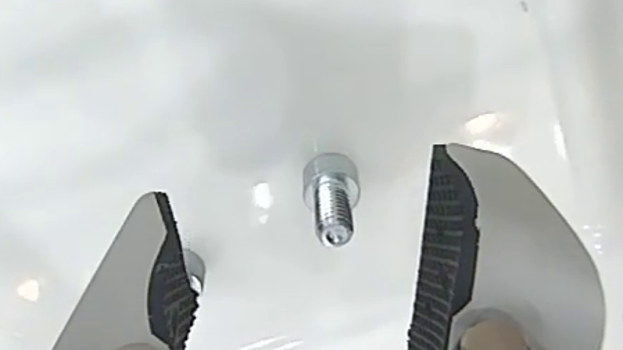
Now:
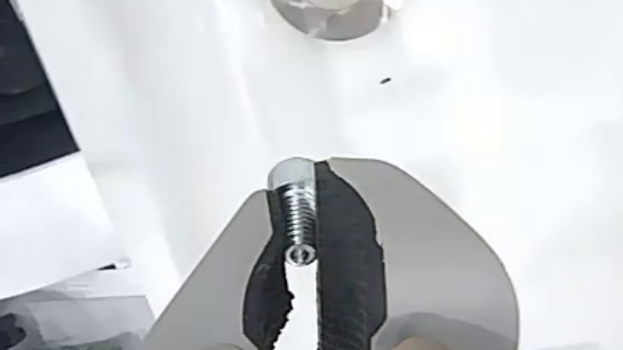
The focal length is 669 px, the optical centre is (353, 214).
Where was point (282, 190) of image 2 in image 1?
moved
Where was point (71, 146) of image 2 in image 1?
out of view
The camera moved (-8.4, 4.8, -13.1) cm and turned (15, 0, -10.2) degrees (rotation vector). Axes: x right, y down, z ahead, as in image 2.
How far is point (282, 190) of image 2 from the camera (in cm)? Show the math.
Same point in image 1: it moved, so can't triangulate
Depth by eye ~ 12.6 cm
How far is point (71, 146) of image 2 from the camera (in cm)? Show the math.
Same point in image 1: out of view, so can't triangulate
Depth by eye ~ 67.8 cm
